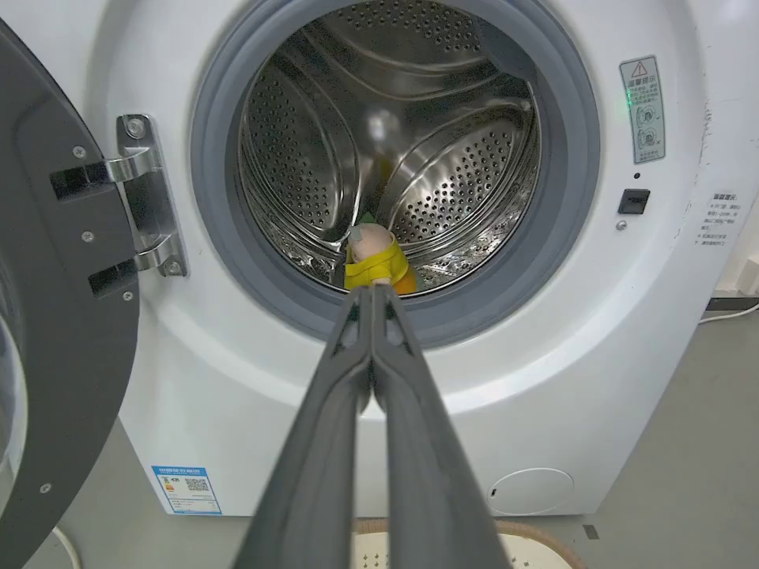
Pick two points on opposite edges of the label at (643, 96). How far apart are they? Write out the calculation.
Physical span ≈ 8.0 cm
Endpoints: (637, 59), (653, 159)
Apparent span = sqrt((653 - 637)^2 + (159 - 59)^2) = 101 px
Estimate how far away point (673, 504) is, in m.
0.57
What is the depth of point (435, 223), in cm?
74.3
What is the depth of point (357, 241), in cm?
54.9
